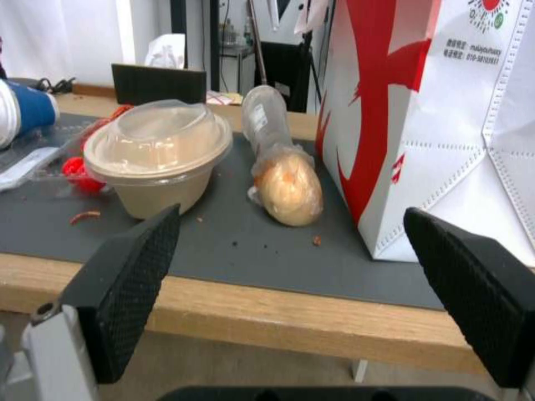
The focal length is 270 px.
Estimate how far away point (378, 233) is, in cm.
26.6
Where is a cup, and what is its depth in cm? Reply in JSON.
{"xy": [27, 107], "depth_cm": 45.7}
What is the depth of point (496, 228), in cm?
26.9
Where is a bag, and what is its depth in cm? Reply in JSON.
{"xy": [426, 124], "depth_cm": 24.0}
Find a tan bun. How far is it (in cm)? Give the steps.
Location: (288, 185)
Opposite edges: (264, 204), (317, 178)
Size in pixels = √((317 − 264)² + (204 − 178)²) = 59 px
Actual size ≈ 6.9 cm
Depth = focal length × actual size / size in pixels = 270 × 6.9 / 59 = 31.6 cm
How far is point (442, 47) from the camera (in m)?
0.22
